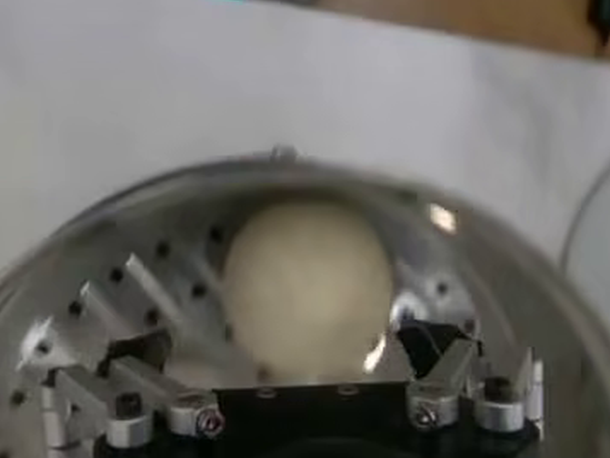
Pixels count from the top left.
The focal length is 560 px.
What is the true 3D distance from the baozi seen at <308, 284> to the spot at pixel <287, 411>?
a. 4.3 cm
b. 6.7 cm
b.
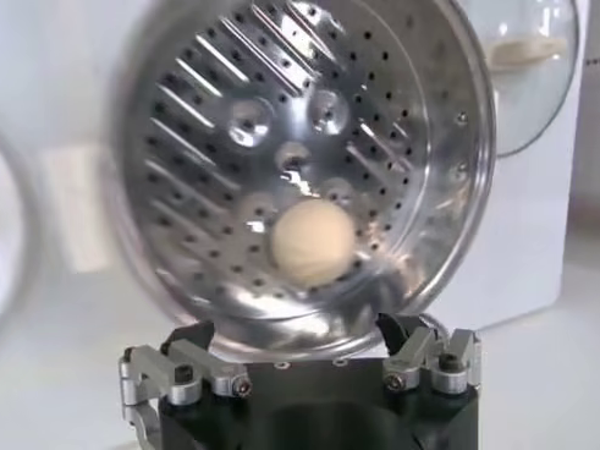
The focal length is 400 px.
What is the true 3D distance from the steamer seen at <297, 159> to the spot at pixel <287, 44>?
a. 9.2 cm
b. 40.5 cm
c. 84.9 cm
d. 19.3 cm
a.
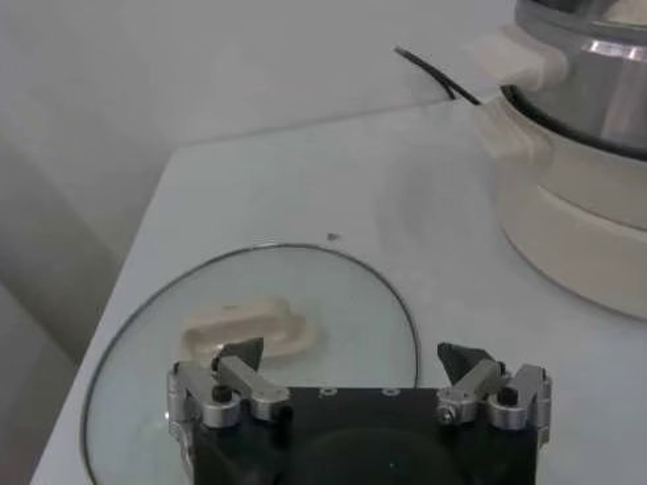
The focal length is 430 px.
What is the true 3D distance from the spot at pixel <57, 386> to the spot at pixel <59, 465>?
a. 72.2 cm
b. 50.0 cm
b.
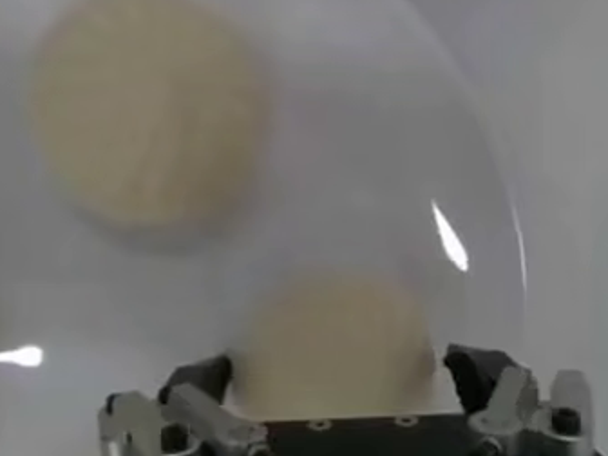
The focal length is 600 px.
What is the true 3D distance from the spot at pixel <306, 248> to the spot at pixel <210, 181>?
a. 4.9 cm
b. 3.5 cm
a.
